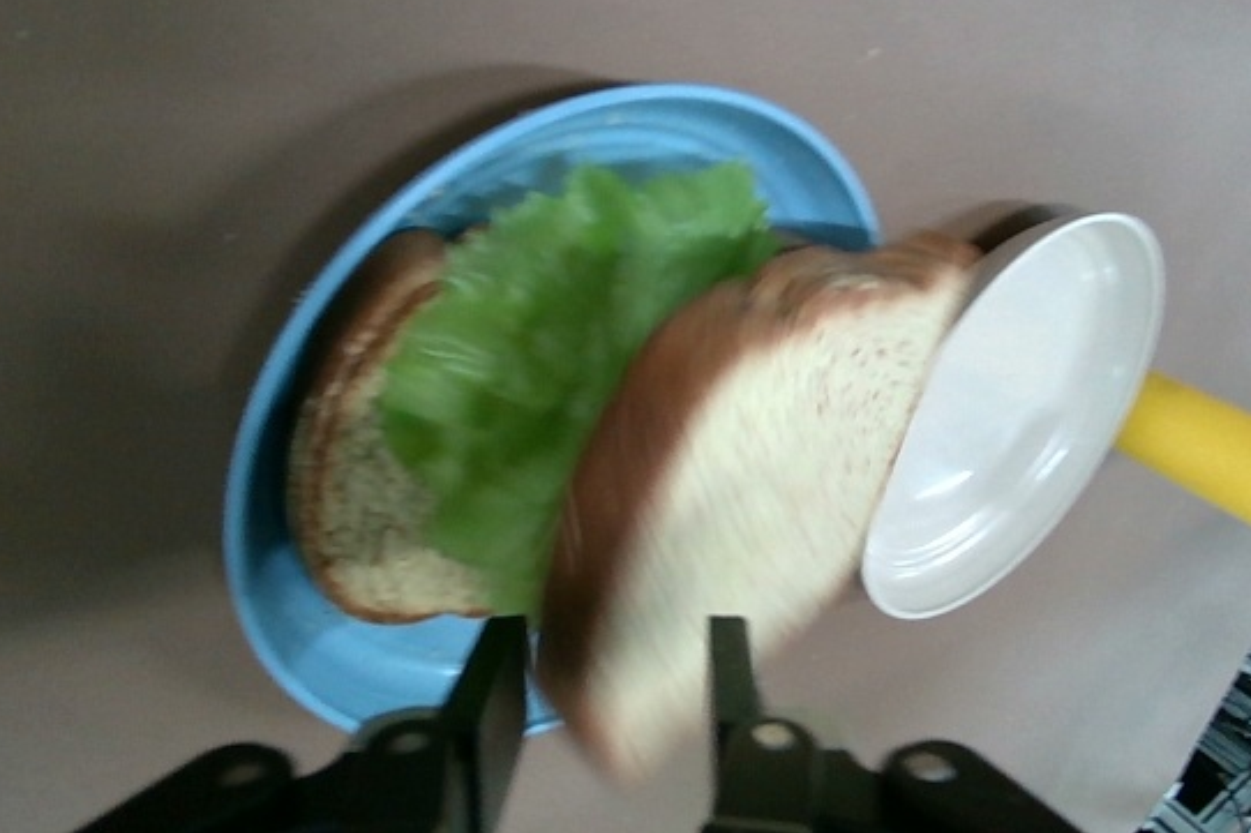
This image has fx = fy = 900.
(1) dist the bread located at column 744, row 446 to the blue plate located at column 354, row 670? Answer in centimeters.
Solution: 13.7
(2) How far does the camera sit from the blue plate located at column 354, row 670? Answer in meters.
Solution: 0.243
